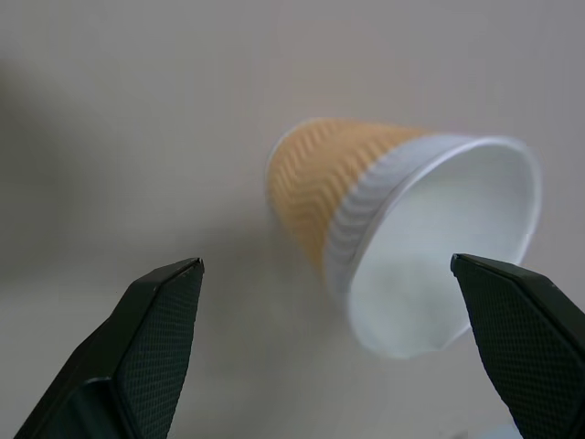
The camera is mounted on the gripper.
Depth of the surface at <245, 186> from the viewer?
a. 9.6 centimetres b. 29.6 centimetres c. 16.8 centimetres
c.
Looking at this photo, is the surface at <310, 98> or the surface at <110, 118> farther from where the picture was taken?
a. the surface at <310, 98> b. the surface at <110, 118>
a.
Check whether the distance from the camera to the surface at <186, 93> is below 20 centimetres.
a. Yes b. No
a.
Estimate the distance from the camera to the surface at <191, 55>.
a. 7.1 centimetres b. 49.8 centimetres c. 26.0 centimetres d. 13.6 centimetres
d.
